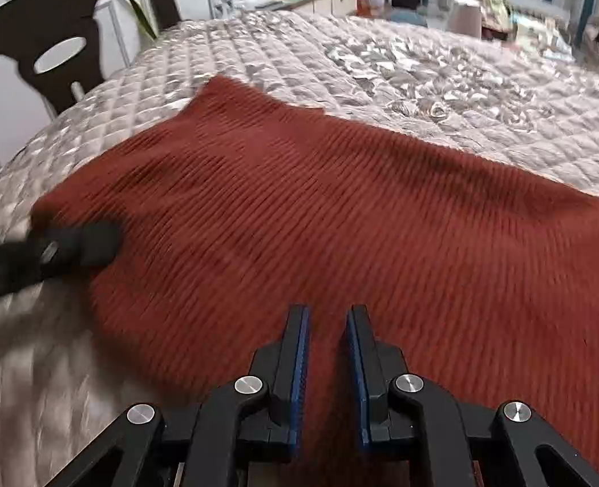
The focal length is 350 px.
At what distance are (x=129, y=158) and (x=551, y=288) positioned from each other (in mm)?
219

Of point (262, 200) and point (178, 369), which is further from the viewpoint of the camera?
point (262, 200)

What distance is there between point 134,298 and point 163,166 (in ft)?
0.24

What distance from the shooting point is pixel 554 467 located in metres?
0.05

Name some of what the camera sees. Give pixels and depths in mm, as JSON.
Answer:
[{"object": "rust knitted sweater", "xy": [373, 234], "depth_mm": 143}]

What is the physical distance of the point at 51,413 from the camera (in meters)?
0.13

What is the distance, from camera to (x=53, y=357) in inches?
5.86

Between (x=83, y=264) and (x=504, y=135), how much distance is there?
29.2 centimetres

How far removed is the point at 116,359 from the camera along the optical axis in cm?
14.5

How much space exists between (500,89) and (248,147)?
265 mm

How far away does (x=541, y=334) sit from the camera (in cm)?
10.3

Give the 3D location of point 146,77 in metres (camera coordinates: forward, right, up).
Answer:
(0.365, -0.189, 0.198)

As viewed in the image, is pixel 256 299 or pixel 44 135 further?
pixel 44 135

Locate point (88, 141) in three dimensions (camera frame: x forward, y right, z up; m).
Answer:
(0.283, -0.205, 0.094)

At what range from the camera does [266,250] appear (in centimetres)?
13.9

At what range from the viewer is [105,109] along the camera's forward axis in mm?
322

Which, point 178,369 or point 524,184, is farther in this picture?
point 524,184

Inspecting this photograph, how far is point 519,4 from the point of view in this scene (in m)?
2.16
